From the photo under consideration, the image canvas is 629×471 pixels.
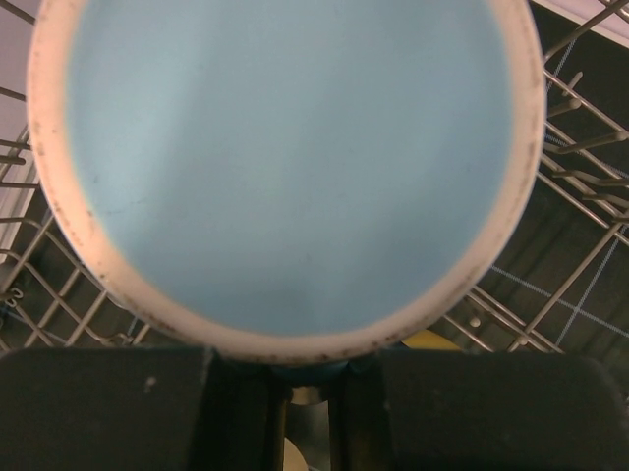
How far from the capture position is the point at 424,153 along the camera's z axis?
68 mm

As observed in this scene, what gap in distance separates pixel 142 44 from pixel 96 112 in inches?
0.56

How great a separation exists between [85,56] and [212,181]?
31mm

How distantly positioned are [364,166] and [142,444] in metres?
0.05

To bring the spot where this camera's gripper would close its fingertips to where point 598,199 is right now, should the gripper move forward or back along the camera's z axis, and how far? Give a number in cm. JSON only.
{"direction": "forward", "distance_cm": 12.3}

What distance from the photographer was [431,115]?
0.07 meters

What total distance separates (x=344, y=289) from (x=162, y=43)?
53 millimetres

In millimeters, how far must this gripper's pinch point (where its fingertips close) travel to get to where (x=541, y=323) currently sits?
243

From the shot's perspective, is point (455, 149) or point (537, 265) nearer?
point (455, 149)

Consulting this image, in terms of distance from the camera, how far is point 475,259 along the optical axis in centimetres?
6.7

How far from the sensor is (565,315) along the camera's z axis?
0.992 ft

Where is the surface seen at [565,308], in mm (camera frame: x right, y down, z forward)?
(198, 56, 302)

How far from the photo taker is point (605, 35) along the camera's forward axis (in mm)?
284

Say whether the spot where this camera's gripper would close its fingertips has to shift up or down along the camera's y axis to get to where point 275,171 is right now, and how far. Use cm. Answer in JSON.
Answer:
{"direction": "up", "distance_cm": 3.0}

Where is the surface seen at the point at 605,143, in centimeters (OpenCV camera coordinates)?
(21.9, -7.1, 28.7)

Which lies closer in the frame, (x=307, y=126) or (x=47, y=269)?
(x=307, y=126)

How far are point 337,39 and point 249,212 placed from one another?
3.4cm

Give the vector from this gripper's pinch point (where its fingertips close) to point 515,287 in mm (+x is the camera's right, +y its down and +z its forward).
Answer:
(161, 21, 153)

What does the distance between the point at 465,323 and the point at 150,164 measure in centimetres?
29.2

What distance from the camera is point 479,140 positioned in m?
0.07

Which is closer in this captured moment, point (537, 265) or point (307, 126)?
point (307, 126)

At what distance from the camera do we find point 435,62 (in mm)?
68

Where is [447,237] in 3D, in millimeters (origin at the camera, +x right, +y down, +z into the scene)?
(23, 0, 67)

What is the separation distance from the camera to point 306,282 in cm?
6.5

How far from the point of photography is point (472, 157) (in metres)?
0.07
